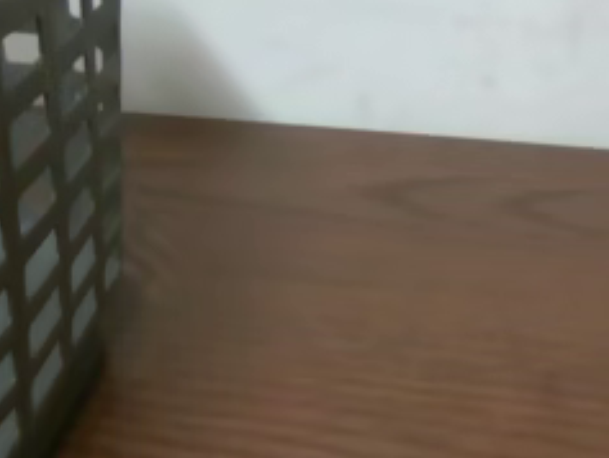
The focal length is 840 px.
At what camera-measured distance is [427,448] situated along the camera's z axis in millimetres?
339

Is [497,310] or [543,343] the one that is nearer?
[543,343]

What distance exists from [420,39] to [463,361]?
0.280 meters

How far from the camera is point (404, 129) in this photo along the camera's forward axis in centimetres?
62.3

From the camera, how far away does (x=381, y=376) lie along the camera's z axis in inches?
14.97

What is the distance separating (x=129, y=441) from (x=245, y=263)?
142 mm

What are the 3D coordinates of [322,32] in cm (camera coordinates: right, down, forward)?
(1.5, -13.8, 60.0)

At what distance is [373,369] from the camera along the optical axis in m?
0.384

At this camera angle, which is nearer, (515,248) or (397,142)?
(515,248)

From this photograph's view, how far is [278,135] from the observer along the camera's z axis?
623 millimetres

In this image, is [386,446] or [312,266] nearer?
[386,446]

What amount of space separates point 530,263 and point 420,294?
7.4cm

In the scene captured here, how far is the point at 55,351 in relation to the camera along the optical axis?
312 mm

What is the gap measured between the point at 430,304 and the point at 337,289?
5.0 centimetres

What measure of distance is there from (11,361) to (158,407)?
10.6cm

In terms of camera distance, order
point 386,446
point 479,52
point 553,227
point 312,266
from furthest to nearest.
1. point 479,52
2. point 553,227
3. point 312,266
4. point 386,446

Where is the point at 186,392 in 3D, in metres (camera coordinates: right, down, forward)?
(-0.050, 0.072, 0.375)

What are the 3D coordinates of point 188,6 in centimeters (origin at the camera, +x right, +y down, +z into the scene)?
(-7.7, -15.5, 61.0)

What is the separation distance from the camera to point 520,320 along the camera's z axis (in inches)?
16.35

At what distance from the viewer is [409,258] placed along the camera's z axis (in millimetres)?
468

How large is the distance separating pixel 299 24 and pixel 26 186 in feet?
1.225

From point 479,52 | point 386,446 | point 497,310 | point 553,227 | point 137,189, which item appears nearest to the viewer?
point 386,446

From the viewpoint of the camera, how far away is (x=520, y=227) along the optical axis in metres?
0.499
